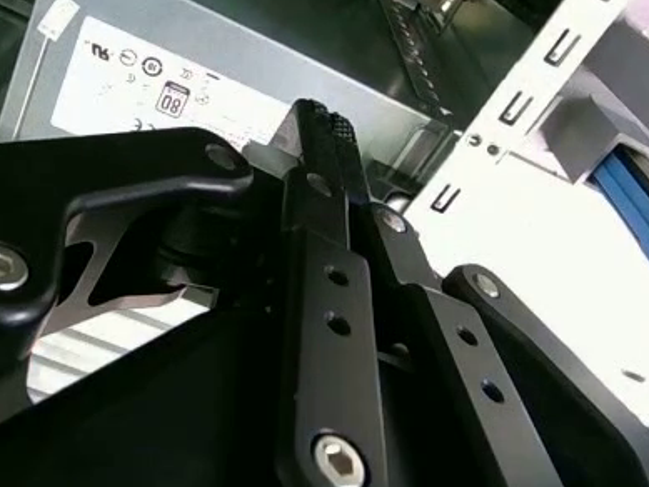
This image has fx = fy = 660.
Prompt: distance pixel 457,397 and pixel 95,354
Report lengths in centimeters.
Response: 46.4 cm

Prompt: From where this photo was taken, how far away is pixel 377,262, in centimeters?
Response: 11.4 cm

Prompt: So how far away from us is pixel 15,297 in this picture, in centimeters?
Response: 6.9 cm

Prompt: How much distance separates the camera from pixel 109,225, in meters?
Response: 0.094 m

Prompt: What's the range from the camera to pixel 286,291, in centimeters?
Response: 8.9 cm

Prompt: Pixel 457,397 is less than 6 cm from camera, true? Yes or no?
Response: No

